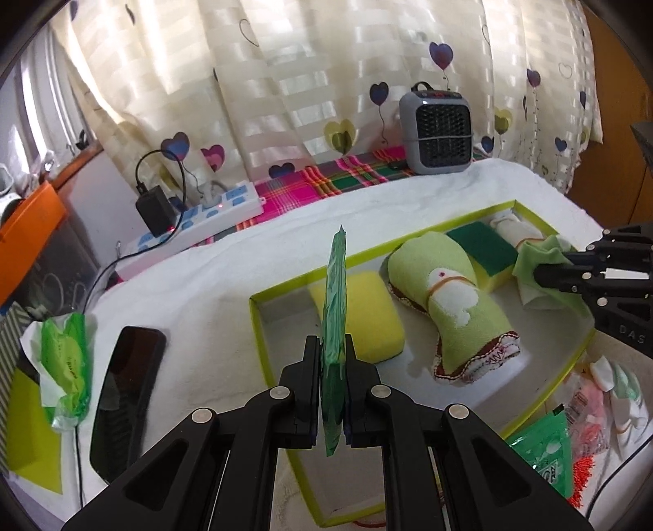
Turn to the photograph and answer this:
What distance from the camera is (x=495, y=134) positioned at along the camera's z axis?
45.2 centimetres

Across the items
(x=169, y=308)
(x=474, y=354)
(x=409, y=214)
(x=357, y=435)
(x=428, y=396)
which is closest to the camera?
(x=357, y=435)

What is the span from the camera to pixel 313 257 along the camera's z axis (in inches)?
9.35

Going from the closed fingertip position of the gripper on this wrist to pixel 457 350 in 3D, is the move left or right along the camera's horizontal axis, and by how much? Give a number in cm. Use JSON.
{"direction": "right", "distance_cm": 6.7}

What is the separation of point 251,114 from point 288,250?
24.1 centimetres

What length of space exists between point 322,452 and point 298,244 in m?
0.194

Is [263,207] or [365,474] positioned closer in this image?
[365,474]

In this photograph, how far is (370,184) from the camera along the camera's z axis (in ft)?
1.149

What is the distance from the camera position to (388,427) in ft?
0.211

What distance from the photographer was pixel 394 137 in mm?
421

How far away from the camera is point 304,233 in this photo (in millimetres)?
268

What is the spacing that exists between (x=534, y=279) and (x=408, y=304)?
0.106 metres

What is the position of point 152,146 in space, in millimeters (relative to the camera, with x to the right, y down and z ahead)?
(-251, -190, 264)

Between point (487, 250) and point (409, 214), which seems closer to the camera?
point (487, 250)

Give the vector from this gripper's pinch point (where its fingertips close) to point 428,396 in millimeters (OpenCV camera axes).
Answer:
(63, 38, 2)

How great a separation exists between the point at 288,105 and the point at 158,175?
24.0 centimetres

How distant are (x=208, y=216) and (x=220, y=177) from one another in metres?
0.111

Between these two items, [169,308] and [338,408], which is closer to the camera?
[338,408]

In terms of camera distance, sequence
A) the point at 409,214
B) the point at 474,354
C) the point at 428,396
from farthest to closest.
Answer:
the point at 409,214 > the point at 428,396 > the point at 474,354

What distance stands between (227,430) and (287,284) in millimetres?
119

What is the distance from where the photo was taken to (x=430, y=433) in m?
0.062

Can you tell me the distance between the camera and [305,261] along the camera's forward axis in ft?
0.771

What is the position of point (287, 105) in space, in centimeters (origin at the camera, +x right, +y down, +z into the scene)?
(-6.1, -27.1, 32.9)

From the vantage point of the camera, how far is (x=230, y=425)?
65 millimetres

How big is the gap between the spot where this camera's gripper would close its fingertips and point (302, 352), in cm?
4.6

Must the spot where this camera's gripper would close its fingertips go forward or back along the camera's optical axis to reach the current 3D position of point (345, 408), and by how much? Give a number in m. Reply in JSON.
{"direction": "back", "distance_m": 0.053}

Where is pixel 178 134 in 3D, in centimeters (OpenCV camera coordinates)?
(-21.4, -20.6, 27.6)
